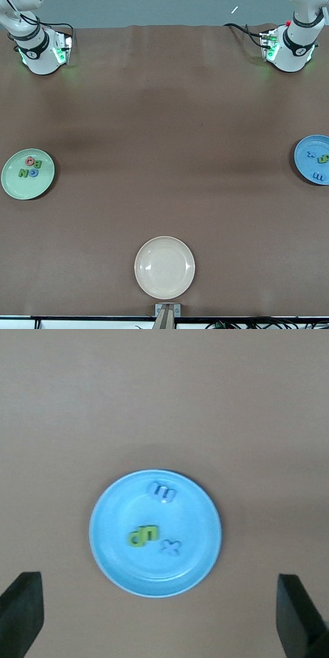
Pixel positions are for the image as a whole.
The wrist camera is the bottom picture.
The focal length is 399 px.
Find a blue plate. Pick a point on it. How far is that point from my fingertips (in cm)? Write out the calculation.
Where the fingertips would meet: pixel (159, 596), depth: about 16.4 cm
Blue plate: pixel (118, 508), depth: about 62.4 cm
Ahead = object depth - fingertip depth = 62.4 - 16.4 = 46.0 cm
Right of the fingertips: about -9.4 cm
Down from the fingertips: about 3.6 cm
Total distance = sqrt(ahead^2 + right^2 + down^2) = sqrt(46.0^2 + (-9.4)^2 + 3.6^2) = 47.1 cm
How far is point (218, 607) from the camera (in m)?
0.634
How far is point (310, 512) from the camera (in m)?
0.619
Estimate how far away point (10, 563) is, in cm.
64.0
